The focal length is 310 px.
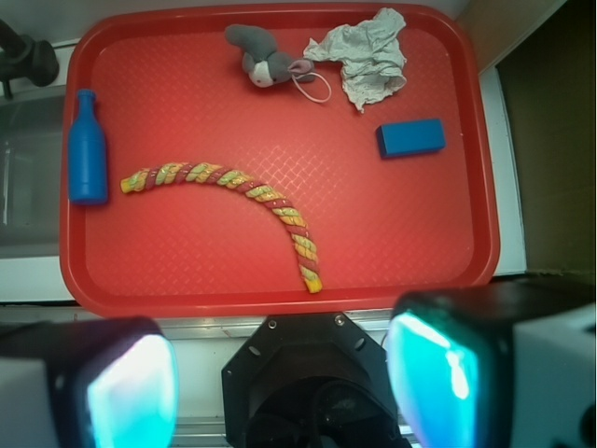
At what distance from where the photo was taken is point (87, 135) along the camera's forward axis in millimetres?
270

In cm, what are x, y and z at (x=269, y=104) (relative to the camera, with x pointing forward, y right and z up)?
(29.8, -1.4, 12.1)

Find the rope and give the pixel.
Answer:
(245, 190)

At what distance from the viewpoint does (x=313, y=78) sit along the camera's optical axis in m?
0.296

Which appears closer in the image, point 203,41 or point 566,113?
point 566,113

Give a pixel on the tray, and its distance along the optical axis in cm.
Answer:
(279, 297), 28.1 cm

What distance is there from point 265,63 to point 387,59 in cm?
11.2

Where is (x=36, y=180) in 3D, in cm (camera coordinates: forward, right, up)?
(30.3, -25.7, 5.0)

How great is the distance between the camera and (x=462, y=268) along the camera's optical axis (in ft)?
0.953

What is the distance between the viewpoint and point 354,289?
0.937ft

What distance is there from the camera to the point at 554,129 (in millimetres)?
253

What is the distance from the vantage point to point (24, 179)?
304 millimetres

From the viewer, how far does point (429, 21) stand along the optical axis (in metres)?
0.300

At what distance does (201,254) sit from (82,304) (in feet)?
0.384

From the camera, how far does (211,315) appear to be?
27.5cm

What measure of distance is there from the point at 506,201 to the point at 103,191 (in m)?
0.393

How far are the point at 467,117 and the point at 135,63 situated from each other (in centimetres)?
33.8
